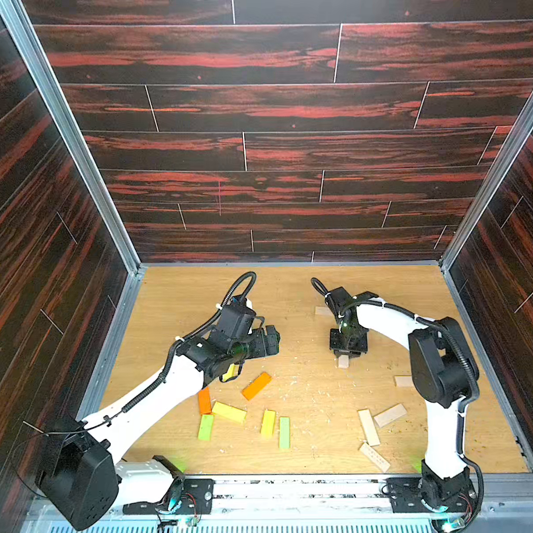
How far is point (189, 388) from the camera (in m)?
0.531
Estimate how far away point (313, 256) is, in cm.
122.6
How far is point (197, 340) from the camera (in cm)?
59.1
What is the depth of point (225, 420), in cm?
86.8
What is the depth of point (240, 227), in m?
1.105
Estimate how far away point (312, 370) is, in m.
0.950
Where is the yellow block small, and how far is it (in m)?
(268, 421), 0.848 m
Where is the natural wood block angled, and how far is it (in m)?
(387, 415), 0.863 m
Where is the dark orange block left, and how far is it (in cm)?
(204, 399), 89.2 cm
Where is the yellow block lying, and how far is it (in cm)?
(226, 411), 87.4 cm
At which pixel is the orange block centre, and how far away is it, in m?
(256, 384), 0.926 m
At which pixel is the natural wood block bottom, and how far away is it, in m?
(367, 449), 0.805 m
